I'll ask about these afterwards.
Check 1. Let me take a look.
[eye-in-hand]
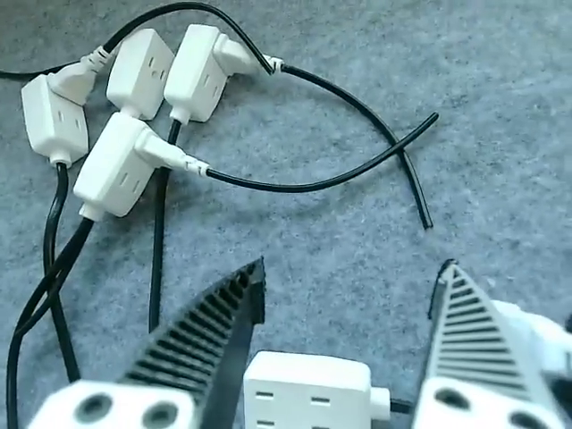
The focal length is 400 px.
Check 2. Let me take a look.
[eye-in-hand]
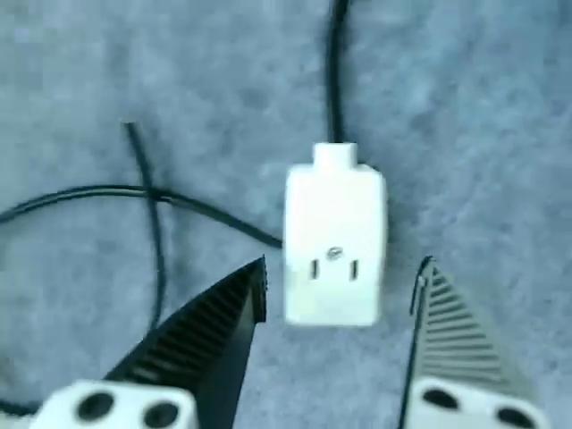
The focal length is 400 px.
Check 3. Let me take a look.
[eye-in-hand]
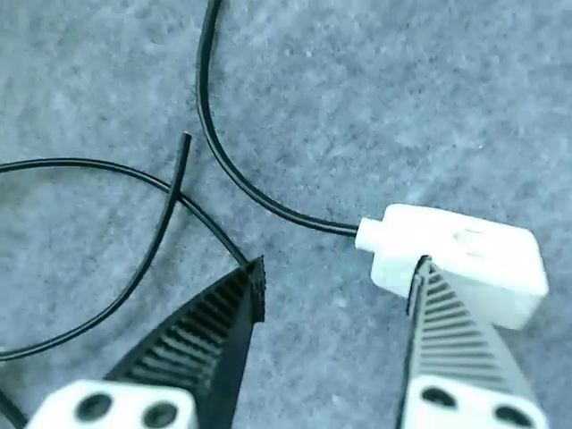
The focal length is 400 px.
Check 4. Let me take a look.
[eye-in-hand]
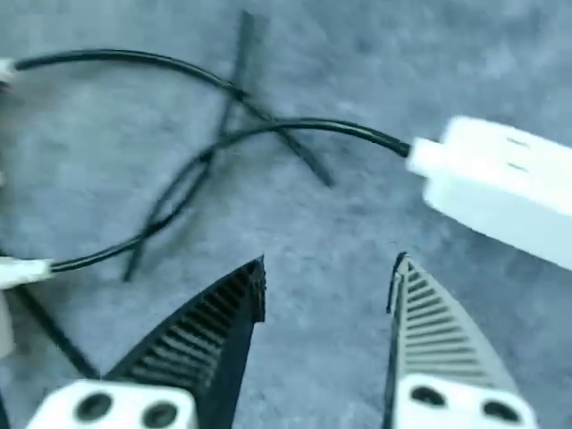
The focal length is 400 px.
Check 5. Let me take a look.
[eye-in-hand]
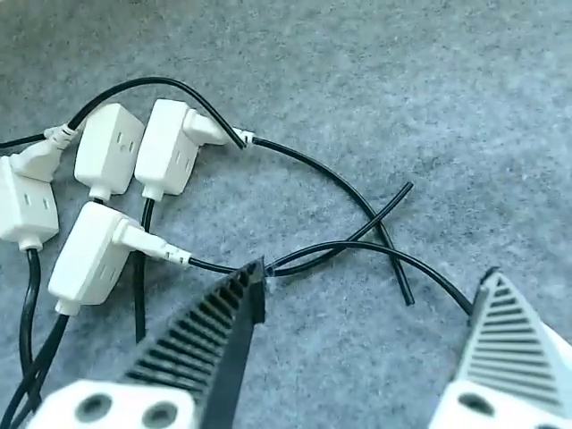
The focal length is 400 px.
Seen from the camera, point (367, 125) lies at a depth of 20.9 centimetres.
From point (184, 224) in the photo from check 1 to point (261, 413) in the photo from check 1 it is 10.0 centimetres.
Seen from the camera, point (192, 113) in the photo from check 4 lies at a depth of 15.1 centimetres.
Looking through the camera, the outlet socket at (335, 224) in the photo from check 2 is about 11.6 centimetres away.
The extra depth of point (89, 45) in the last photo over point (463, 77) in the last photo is 4.5 centimetres.
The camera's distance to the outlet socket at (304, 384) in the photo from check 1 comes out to 15.1 centimetres.
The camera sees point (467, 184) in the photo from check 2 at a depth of 12.8 centimetres.
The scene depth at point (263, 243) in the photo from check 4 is 15.5 centimetres.
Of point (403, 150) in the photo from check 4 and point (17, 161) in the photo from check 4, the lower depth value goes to point (403, 150) in the photo from check 4.
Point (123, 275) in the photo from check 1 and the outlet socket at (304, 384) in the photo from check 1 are 11.3 centimetres apart.
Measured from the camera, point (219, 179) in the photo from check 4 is 15.3 centimetres away.
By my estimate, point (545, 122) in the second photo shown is 11.8 centimetres from the camera.
